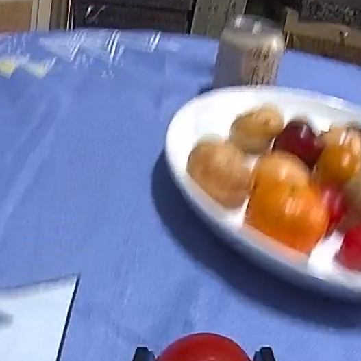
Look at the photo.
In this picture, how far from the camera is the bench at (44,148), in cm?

33.9cm

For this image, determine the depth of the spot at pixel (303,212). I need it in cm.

22.5cm

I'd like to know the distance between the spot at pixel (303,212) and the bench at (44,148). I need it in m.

0.218m

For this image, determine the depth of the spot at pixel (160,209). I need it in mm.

286mm

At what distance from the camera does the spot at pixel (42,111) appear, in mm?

392mm

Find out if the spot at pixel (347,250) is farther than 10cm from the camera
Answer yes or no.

Yes

